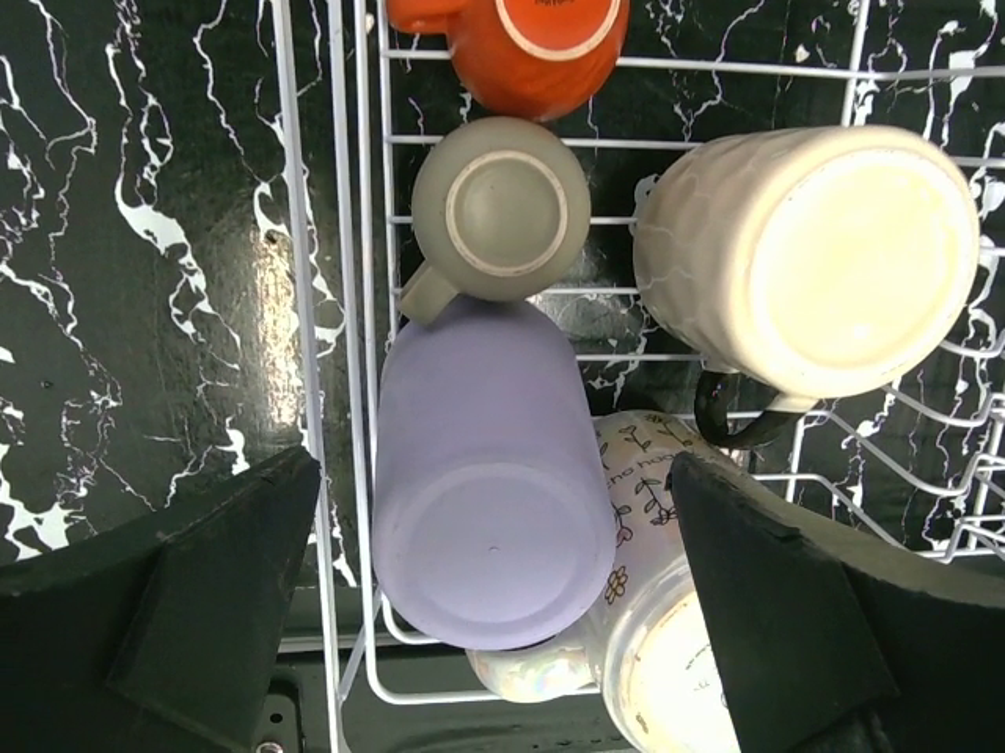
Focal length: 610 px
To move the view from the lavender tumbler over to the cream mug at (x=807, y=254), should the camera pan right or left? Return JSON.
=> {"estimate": "right"}
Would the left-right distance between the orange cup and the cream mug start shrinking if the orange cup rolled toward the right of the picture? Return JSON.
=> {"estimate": "yes"}
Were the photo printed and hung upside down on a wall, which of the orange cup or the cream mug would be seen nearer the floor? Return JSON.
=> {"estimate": "the orange cup"}
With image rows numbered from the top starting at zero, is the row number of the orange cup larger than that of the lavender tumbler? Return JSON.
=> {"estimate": "no"}
